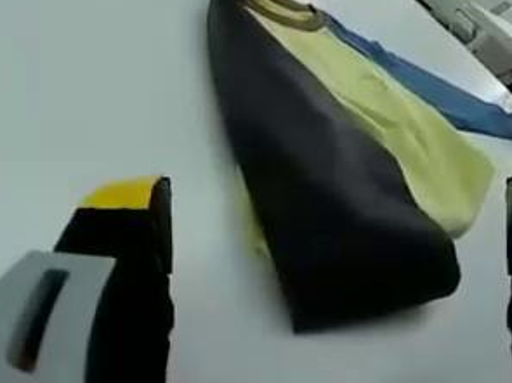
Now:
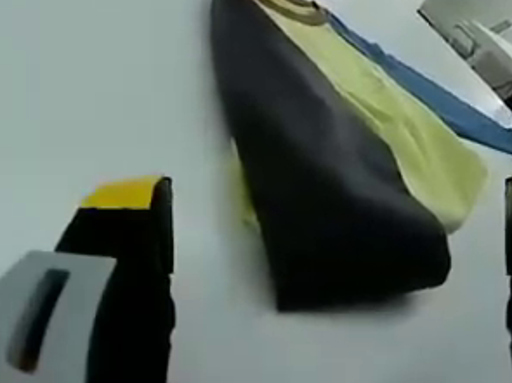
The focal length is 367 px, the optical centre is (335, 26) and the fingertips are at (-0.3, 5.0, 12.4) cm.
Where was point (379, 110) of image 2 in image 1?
[382, 115]
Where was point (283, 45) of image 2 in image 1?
[281, 59]
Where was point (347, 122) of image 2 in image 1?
[351, 134]
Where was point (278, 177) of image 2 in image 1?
[283, 196]
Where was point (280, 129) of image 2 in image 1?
[283, 146]
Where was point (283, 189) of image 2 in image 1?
[288, 207]
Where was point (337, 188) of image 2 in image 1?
[343, 204]
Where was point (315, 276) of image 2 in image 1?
[322, 290]
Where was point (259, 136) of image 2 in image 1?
[262, 153]
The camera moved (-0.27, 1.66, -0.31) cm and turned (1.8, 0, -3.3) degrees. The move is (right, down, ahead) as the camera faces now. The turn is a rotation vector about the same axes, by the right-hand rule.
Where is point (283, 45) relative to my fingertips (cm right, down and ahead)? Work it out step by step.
In image 1: (281, 59)
Lens distortion: small
With the camera's turn undone = (281, 59) rotated by (-1.8, 0, 3.3) degrees = (279, 67)
Parallax in y = 67 − 45 = 22 px
Pixels from centre = 67 − 26 = 41 px
Depth = (focal length × move down − pixels from centre × move ahead) ÷ parallax = (367 × 1.66 − 41 × (-0.31)) ÷ 22 = (609.22 − (-12.71)) ÷ 22 = 621.93 ÷ 22 = 28.3 cm
Right of the camera = (x − centre x) × depth ÷ focal length = (283 − 335) × 28.3 ÷ 367 = -4.0 cm
Down from the camera = (y − centre y) × depth ÷ focal length = (45 − 26) × 28.3 ÷ 367 = 1.5 cm
Offset = (right, down, depth) − fingertips = (-4.0, 1.5, 28.3) − (-0.3, 5.0, 12.4) = (-3.7, -3.5, 15.9) cm
Is that point where the fingertips would close? no
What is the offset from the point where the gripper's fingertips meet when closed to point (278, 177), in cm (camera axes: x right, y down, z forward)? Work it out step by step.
In image 1: (283, 196)
Lens distortion: too large to triangulate
Depth by eye ≈ 17.8 cm
Right of the camera ≈ -3.0 cm
Down from the camera ≈ 7.9 cm
Offset = (right, down, depth) − fingertips = (-3.0, 7.9, 17.8) − (-0.3, 5.0, 12.4) = (-2.7, 2.9, 5.4) cm
Is that point where the fingertips would close? no
